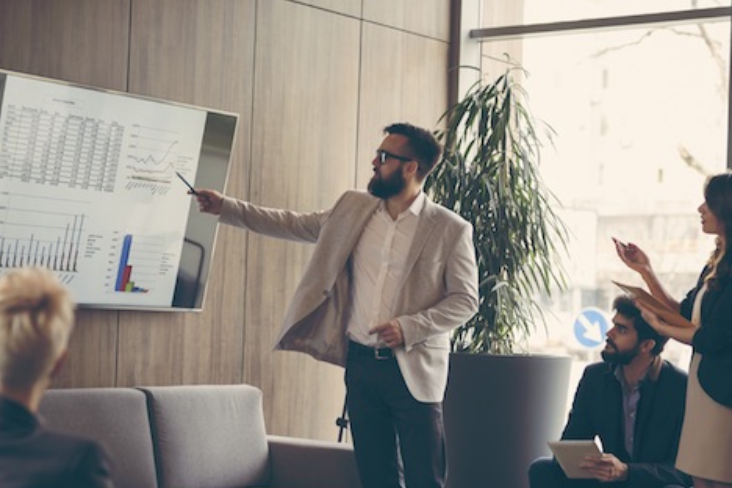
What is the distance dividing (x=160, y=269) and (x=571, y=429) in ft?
5.84

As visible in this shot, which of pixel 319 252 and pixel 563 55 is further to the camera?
pixel 563 55

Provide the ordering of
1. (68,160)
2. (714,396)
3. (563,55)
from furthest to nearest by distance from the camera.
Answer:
(563,55)
(68,160)
(714,396)

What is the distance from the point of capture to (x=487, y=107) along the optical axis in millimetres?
6211

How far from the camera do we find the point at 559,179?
681 centimetres

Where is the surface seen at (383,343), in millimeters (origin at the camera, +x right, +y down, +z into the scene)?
(65, 359, 4612)

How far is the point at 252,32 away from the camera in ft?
19.0

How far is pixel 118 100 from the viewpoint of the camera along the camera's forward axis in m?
5.00

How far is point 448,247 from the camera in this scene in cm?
482

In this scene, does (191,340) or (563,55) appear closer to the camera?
(191,340)

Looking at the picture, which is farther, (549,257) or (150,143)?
(549,257)

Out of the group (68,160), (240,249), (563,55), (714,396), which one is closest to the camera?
(714,396)

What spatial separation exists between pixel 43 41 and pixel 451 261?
177 centimetres

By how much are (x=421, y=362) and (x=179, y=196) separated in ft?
4.36

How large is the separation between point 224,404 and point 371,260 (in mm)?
960

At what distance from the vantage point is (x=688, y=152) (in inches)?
253

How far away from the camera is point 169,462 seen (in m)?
4.94

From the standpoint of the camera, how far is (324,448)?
5226 millimetres

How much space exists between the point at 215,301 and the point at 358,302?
1022mm

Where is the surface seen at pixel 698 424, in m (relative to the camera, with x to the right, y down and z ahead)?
(1.01, 0.55, 3.91)

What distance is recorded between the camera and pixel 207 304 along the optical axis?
5551 millimetres

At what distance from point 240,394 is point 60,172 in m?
1.26

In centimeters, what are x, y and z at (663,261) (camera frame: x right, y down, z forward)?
(148, 9, 644)
